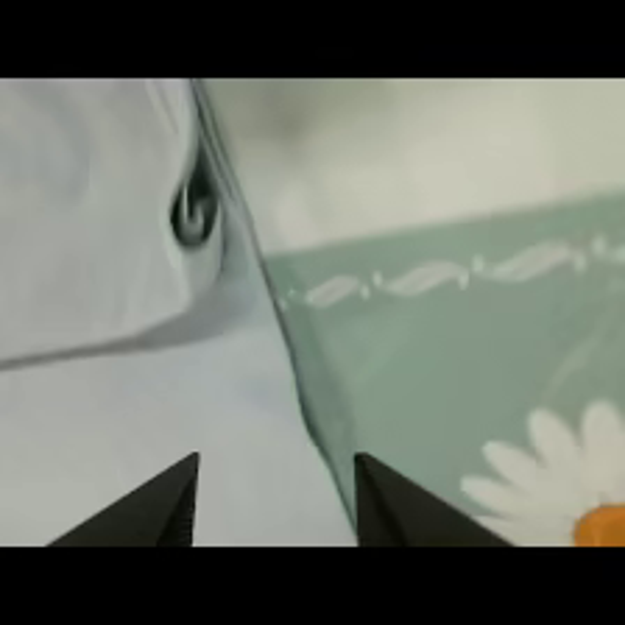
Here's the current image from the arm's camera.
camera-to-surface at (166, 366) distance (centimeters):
30.7
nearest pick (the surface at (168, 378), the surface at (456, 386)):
surface at (456, 386)
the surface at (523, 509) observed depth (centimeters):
25.8
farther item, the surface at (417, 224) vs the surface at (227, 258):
surface at (227, 258)
